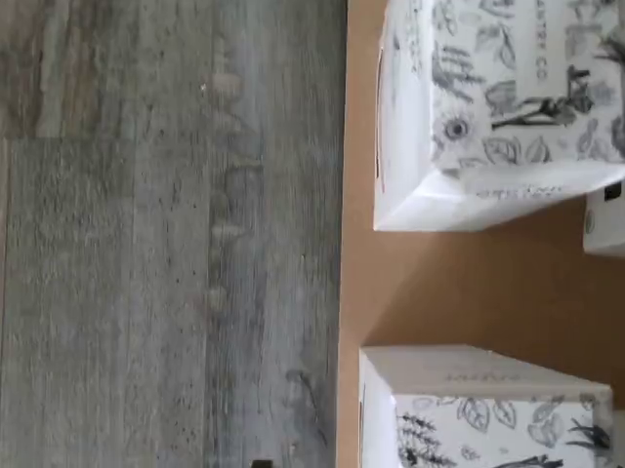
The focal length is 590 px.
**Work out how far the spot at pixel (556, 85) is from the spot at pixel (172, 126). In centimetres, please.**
Straight line: 31.5 cm.

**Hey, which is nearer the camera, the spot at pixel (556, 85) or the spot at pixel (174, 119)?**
The spot at pixel (556, 85), it seems.

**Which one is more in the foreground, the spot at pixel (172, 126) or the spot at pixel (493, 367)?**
The spot at pixel (493, 367) is closer to the camera.

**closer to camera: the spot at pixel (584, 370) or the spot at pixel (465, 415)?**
Looks like the spot at pixel (465, 415).

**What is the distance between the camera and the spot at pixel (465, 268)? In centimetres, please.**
The camera is 35.6 cm from the spot at pixel (465, 268).

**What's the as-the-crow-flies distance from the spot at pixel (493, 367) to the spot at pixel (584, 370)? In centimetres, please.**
It comes to 16.1 cm.

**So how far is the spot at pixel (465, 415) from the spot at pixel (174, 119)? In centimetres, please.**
It's about 33.4 cm.

